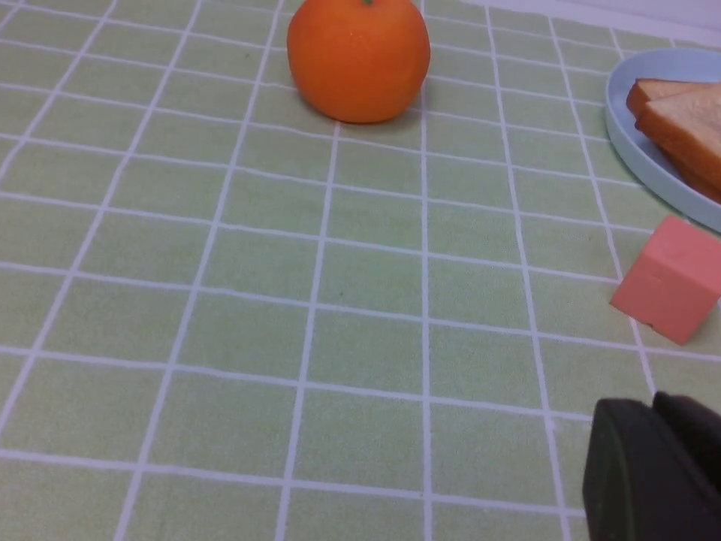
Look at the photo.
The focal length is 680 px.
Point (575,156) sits 38 cm from the camera.
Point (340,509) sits 22 cm from the camera.
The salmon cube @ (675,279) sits 28 cm from the camera.
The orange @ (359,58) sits 34 cm from the camera.
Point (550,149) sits 38 cm from the camera.
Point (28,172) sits 31 cm from the camera.
